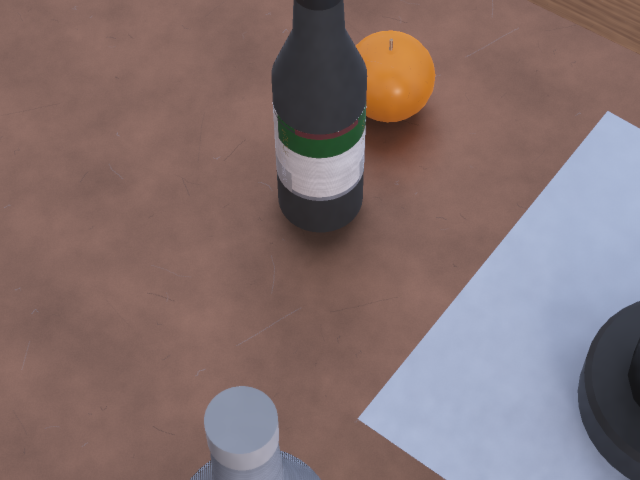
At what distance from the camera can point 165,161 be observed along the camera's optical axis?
99.5cm

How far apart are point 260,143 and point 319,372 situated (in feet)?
0.624

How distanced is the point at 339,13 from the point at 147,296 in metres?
0.252

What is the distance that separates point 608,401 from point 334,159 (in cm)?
23.0

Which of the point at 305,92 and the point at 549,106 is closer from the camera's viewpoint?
the point at 305,92

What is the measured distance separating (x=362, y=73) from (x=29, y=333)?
284mm

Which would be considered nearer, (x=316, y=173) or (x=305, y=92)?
(x=305, y=92)

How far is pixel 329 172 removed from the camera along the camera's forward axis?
901mm

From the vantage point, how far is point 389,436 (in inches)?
34.63

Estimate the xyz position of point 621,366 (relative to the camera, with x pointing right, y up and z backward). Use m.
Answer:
(0.189, -0.079, -0.866)

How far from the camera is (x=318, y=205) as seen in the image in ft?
3.060

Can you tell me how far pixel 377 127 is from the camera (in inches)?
39.75

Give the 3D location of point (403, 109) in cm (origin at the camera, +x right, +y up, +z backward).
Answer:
(5.9, 9.3, -97.8)

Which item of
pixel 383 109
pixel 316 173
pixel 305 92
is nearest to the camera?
pixel 305 92

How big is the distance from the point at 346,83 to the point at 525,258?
0.199 meters

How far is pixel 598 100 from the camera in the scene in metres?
1.022

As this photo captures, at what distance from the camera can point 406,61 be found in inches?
38.07

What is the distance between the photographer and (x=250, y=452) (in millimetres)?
551

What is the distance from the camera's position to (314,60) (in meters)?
0.822

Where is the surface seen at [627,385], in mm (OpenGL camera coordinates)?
(192, -91, -859)

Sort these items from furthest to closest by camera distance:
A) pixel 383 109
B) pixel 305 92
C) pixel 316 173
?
1. pixel 383 109
2. pixel 316 173
3. pixel 305 92

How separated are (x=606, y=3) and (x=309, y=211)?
130.9cm

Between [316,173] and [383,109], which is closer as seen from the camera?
[316,173]
